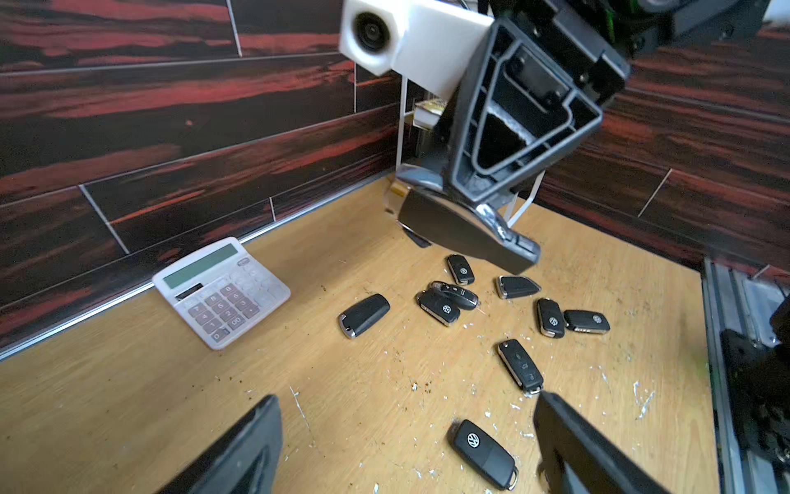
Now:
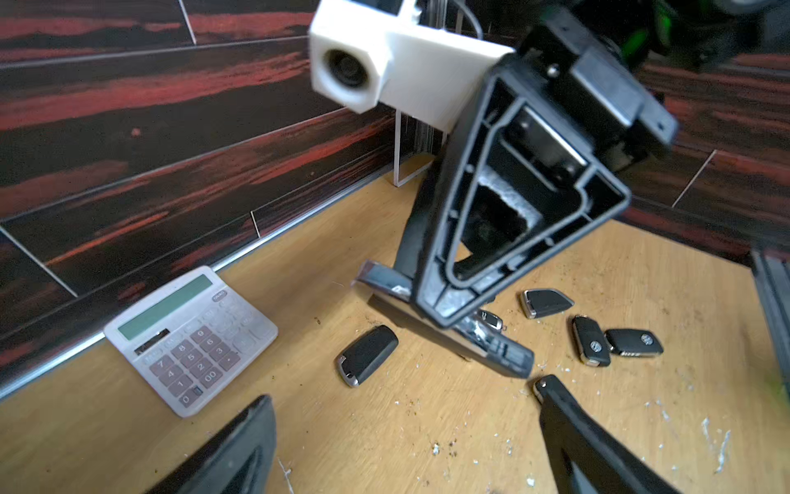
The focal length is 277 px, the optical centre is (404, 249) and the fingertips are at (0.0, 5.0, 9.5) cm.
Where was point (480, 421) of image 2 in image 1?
[452, 370]
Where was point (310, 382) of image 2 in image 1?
[316, 333]
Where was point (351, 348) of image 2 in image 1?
[350, 309]
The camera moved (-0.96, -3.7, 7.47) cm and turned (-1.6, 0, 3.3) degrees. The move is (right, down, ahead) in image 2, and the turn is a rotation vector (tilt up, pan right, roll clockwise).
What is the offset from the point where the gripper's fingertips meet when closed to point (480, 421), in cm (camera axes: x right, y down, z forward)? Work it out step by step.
Match in image 1: (452, 370)
Lens distortion: small
With the camera's turn undone = (452, 370) rotated by (1.6, 0, -3.3) degrees = (458, 358)
Parallax in y = 358 - 421 = -63 px
Pixels from centre = 358 - 249 = 109 px
Depth = (focal length · move down - pixels from centre · move ahead) / parallax = (277 · (-3.7) - 109 · 7.47) / (-63) = (-1024.9 - 814.23) / (-63) = -1839.13 / (-63) = 29.2 cm
Right of the camera ≈ 8.0 cm
Down from the camera ≈ 16.9 cm
From the fingertips = (right, down, depth) - fingertips = (8.0, 16.9, 29.2) - (0.0, 5.0, 9.5) = (8.0, 11.9, 19.7) cm
Between the fingers? no
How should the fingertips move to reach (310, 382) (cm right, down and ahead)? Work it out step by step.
Match in image 1: (316, 333)
Lens distortion: small
With the camera's turn undone = (316, 333) rotated by (1.6, 0, -3.3) degrees = (321, 329)
Parallax in y = 329 - 382 = -53 px
Pixels from centre = 329 - 249 = 80 px
Depth = (focal length · move down - pixels from centre · move ahead) / parallax = (277 · (-3.7) - 80 · 7.47) / (-53) = (-1024.9 - 597.6) / (-53) = -1622.5 / (-53) = 30.6 cm
Right of the camera ≈ -10.4 cm
Down from the camera ≈ 13.7 cm
From the fingertips = (right, down, depth) - fingertips = (-10.4, 13.7, 30.6) - (0.0, 5.0, 9.5) = (-10.4, 8.7, 21.1) cm
Between the fingers? no
